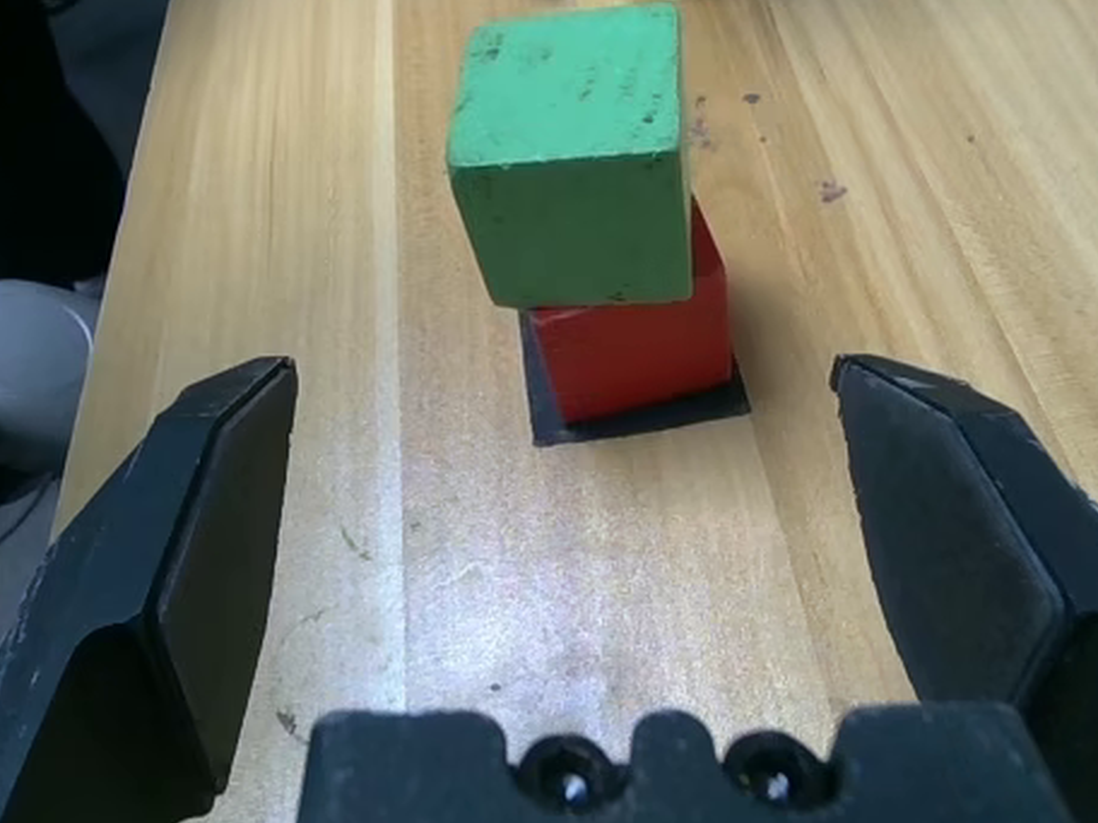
**Across, is the green block seen at (567, 172) bigger than 0.09 meters?
[1] Yes
[2] No**
[2] No

**how long the green block seen at (567, 172) is?
[1] 0.056 meters
[2] 0.016 meters
[3] 0.030 meters**
[1] 0.056 meters

**Hey, which is nearer the camera, the green block seen at (567, 172) or the red block seen at (615, 359)?
[1] the red block
[2] the green block**
[2] the green block

